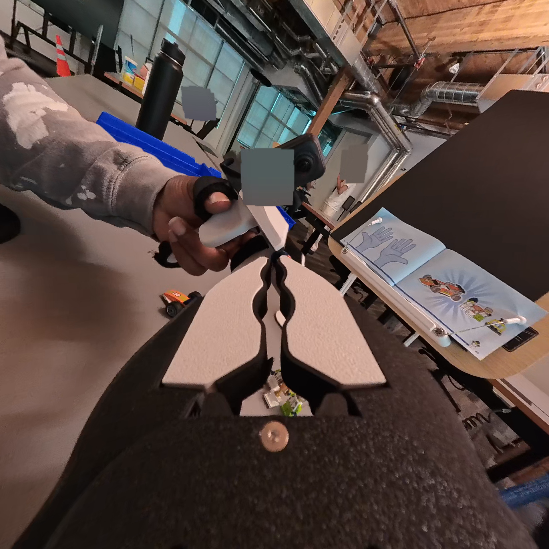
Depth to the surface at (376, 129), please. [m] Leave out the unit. 4.774
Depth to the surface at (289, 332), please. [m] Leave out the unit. 0.079
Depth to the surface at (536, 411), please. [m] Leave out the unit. 1.052
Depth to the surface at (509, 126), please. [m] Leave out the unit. 0.405
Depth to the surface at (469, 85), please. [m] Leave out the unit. 2.735
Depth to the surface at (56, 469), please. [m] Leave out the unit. 0.153
